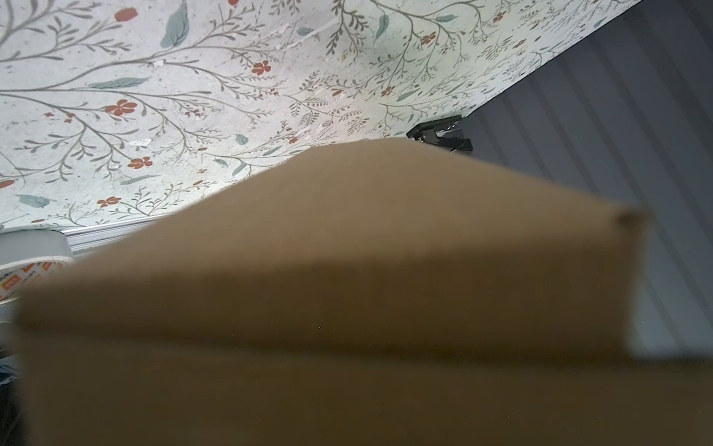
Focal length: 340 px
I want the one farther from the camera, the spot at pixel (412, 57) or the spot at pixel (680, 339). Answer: The spot at pixel (680, 339)
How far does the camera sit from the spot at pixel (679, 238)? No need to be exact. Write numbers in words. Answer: Sixty-two centimetres
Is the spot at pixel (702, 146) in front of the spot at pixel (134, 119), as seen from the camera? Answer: No
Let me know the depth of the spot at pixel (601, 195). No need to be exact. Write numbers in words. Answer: Sixty-six centimetres
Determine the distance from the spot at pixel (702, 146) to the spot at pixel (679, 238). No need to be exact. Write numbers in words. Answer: Fifteen centimetres
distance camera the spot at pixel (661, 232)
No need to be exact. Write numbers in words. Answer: Sixty-three centimetres
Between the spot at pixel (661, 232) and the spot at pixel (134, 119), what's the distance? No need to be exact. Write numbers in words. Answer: Eighty-one centimetres
